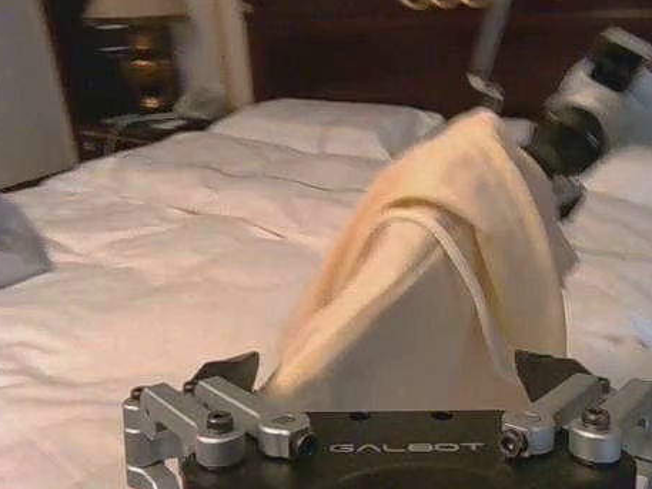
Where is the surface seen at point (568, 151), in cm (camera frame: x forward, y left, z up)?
(47.4, -21.1, 8.0)

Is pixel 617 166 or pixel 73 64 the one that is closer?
pixel 617 166

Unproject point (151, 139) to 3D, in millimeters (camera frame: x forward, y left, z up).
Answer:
(2390, 726, 443)

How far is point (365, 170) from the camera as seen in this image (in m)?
1.40

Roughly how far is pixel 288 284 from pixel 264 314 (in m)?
0.10

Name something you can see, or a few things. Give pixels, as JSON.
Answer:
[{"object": "cloth", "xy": [442, 270]}]

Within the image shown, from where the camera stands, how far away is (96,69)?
356.7 cm

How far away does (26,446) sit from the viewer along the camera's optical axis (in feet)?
2.28

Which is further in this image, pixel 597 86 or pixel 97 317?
pixel 97 317

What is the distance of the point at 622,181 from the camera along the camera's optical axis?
1318mm

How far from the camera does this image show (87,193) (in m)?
1.67

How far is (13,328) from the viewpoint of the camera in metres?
0.95

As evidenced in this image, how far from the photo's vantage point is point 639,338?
773 millimetres

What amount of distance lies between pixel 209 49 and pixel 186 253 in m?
1.85

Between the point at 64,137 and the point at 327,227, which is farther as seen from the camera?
the point at 64,137

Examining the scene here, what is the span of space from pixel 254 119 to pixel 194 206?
0.82 meters

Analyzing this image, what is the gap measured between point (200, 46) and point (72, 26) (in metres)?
1.25

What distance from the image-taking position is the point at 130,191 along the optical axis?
5.197 ft
